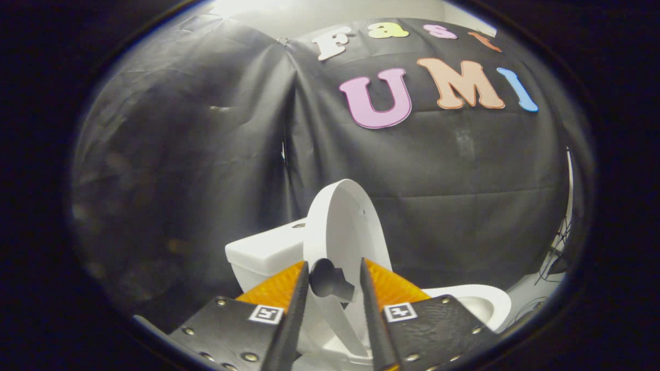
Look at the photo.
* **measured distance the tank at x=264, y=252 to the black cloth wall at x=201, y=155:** 487 mm
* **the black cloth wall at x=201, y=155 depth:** 474 mm
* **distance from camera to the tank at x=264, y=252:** 203 mm
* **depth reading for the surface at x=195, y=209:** 437 mm
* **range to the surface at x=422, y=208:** 632 mm
